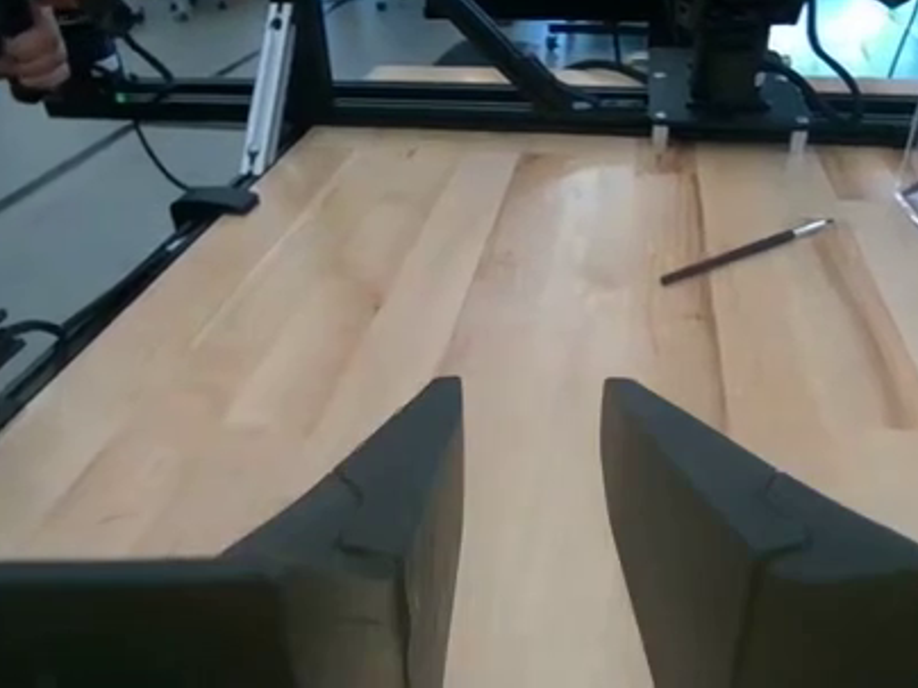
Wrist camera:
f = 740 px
How much further along its pointing direction must the tool tip go to reach the level of the thin dark stick? Answer in millimeters. Format: JSON
Answer: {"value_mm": 336}
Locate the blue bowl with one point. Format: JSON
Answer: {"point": null}
